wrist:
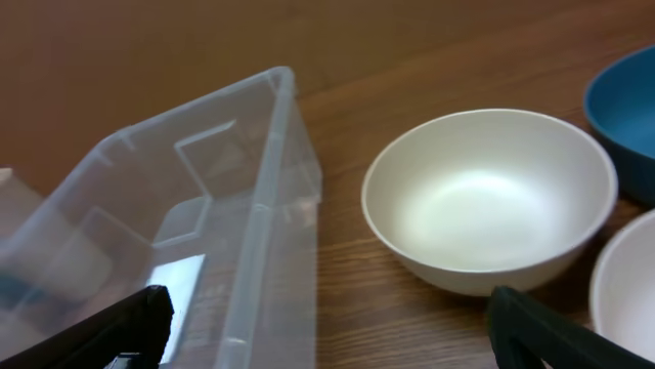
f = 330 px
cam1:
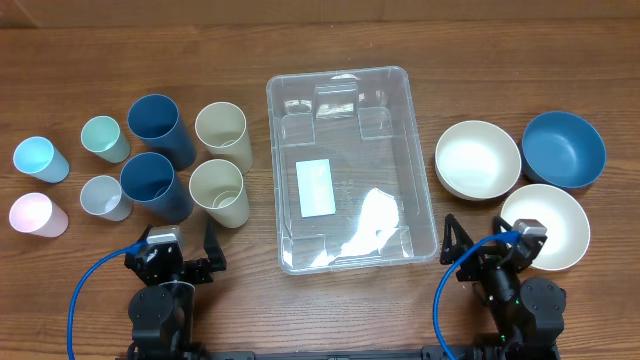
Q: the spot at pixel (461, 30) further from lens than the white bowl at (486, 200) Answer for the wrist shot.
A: Yep
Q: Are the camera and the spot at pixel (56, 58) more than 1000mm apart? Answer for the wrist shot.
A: Nope
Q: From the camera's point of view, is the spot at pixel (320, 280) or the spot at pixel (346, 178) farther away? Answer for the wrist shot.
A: spot at pixel (346, 178)
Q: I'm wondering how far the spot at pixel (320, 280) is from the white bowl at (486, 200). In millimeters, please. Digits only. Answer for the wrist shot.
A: 168
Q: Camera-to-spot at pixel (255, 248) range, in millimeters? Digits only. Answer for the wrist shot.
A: 177
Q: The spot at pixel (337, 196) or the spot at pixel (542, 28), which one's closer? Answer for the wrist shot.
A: spot at pixel (337, 196)
